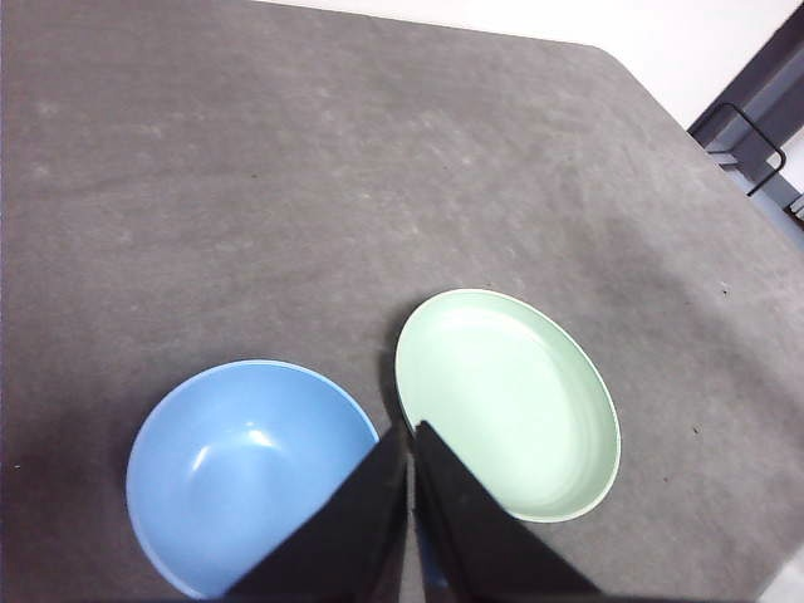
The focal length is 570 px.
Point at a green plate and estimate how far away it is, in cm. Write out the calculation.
Position in the image: (504, 383)
Edges: (412, 313), (610, 485)
Span in pixels = sqrt((610 - 412)**2 + (485 - 313)**2) = 262 px
Physical span ~ 19.9 cm
Distance from the camera = focal length * physical span / span in pixels = 570 * 19.9 / 262 = 43.3 cm
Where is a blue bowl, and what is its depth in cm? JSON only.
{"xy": [244, 451], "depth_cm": 35.4}
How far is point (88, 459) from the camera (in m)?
0.327
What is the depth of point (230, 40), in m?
0.621
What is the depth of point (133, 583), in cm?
30.3
